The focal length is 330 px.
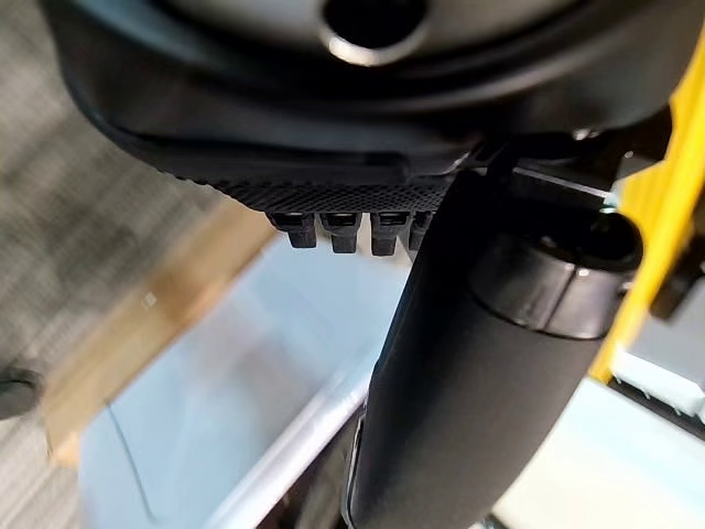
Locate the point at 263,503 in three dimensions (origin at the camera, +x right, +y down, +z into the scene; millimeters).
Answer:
(-92, 195, 292)

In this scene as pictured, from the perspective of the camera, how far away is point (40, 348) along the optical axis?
0.535 meters

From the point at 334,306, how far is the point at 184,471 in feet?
0.707

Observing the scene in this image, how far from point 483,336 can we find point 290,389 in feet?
1.015

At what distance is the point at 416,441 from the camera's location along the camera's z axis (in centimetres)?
6.4

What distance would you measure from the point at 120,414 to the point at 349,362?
1.078 feet

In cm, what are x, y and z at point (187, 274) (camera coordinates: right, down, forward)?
(-28.8, -0.6, 53.0)

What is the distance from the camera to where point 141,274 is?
0.579m

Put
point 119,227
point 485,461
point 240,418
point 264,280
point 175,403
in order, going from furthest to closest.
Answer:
point 119,227 > point 264,280 > point 175,403 > point 240,418 > point 485,461

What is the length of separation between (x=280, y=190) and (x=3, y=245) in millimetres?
615

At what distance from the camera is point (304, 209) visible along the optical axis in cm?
8.9

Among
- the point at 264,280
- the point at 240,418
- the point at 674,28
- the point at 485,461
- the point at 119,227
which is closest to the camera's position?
the point at 674,28

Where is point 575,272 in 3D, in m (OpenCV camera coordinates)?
(0.029, -0.001, 0.047)

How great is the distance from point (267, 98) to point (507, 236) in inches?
1.51

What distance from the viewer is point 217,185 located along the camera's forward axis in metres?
0.066

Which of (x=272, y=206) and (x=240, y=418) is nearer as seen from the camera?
(x=272, y=206)

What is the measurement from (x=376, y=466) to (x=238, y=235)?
20.44 inches

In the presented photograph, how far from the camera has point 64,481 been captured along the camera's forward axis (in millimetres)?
657

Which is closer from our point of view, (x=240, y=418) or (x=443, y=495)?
(x=443, y=495)

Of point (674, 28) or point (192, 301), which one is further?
point (192, 301)

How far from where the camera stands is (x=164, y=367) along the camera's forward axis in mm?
436

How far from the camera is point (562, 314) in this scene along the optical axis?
4.9 centimetres

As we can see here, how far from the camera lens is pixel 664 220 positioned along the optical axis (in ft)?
1.032
